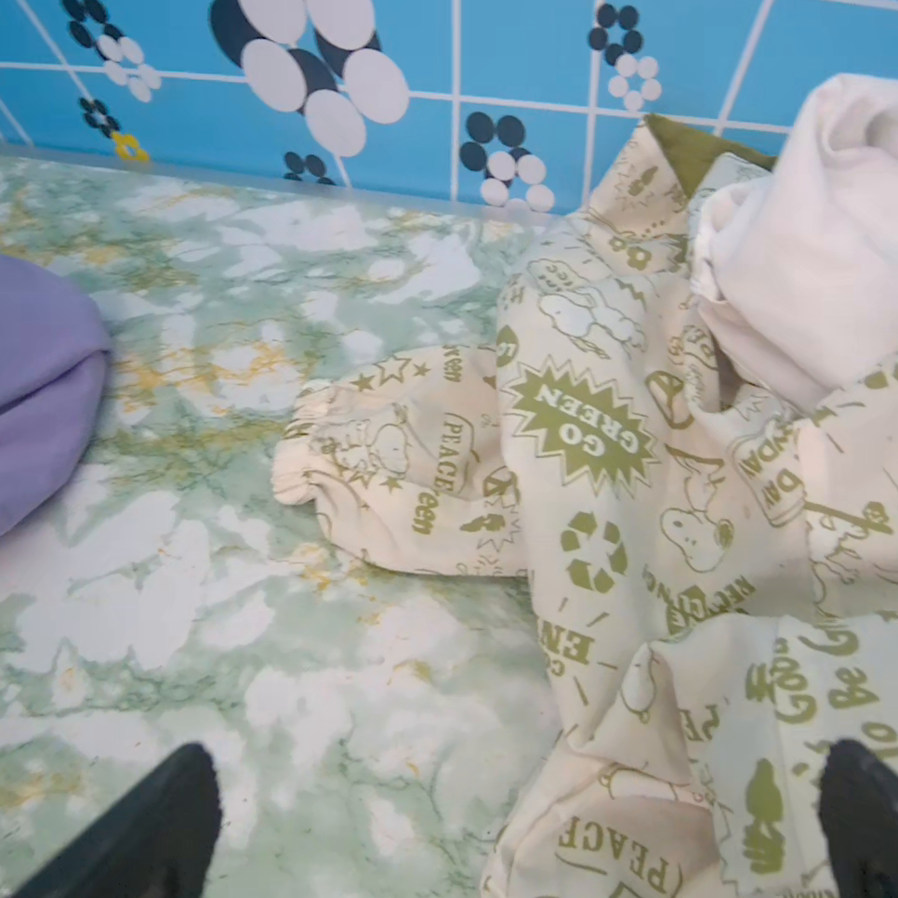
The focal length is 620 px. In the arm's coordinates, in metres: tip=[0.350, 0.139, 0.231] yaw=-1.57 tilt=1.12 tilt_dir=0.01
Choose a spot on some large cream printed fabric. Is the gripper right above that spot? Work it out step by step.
Large cream printed fabric: at (781, 534)
Going straight down, the gripper lands at: (519, 868)
Offset right in the image ≈ 0.107 m
Offset up in the image ≈ 0.099 m
Image right, in the arm's axes = (cos(yaw), sin(yaw)) = (cos(-1.57), sin(-1.57)) = (0.001, -1.000)
Image up, in the arm's axes = (-sin(yaw), cos(yaw)) = (1.000, 0.001)
Move = offset right · image right + offset up · image up = 0.107 · (0.001, -1.000) + 0.099 · (1.000, 0.001) = (0.099, -0.107) m
New position = tip + move = (0.350, 0.139) + (0.099, -0.107) = (0.449, 0.032) m
Length of the move = √(0.099² + (-0.107)²) = 0.146 m
Lined up (within 0.02 m)? 0.146 ≥ 0.02, so no
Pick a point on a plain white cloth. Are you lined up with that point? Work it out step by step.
Plain white cloth: at (869, 233)
Going straight down, the gripper lands at: (519, 868)
Offset right in the image ≈ 0.152 m
Offset up in the image ≈ 0.198 m
Image right, in the arm's axes = (cos(yaw), sin(yaw)) = (cos(-1.57), sin(-1.57)) = (0.001, -1.000)
Image up, in the arm's axes = (-sin(yaw), cos(yaw)) = (1.000, 0.001)
Move = offset right · image right + offset up · image up = 0.152 · (0.001, -1.000) + 0.198 · (1.000, 0.001) = (0.198, -0.152) m
New position = tip + move = (0.350, 0.139) + (0.198, -0.152) = (0.548, -0.013) m
Length of the move = √(0.198² + (-0.152)²) = 0.250 m
Lined up (within 0.02 m)? 0.250 ≥ 0.02, so no
